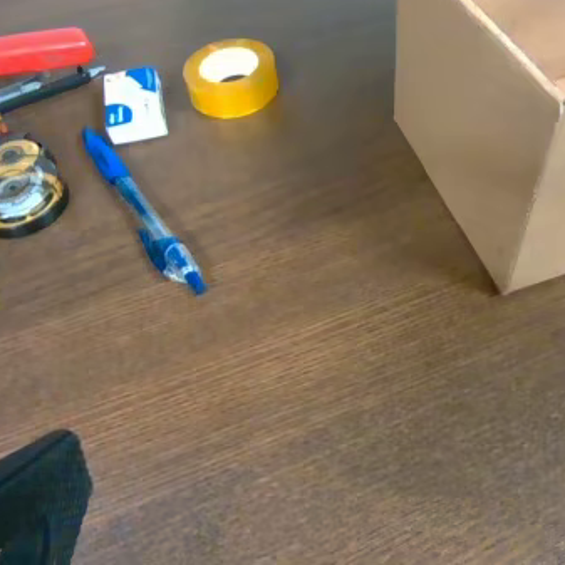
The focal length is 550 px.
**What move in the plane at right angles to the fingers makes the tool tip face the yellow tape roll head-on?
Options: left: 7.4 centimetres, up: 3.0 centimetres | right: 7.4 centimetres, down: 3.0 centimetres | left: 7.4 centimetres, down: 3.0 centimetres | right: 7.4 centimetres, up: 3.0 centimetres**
left: 7.4 centimetres, up: 3.0 centimetres

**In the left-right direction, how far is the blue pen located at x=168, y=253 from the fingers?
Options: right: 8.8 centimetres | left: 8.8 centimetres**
left: 8.8 centimetres

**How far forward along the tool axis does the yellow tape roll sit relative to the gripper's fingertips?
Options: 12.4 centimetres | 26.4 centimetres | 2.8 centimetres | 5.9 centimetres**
26.4 centimetres

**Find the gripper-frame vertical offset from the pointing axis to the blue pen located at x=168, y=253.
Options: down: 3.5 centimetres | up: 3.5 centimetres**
down: 3.5 centimetres

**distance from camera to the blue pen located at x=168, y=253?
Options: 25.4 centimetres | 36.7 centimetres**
25.4 centimetres

